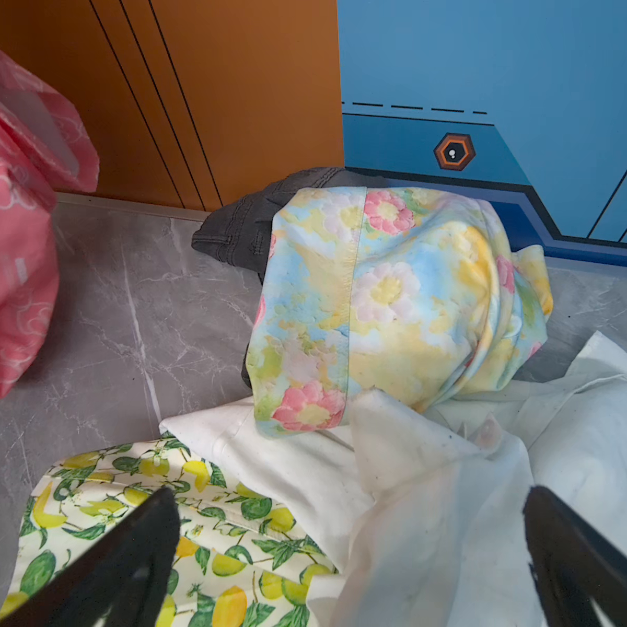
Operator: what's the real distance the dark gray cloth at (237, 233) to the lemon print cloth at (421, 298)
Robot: 297 mm
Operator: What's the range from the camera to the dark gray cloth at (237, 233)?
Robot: 451 mm
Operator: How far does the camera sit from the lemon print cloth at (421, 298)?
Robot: 243 mm
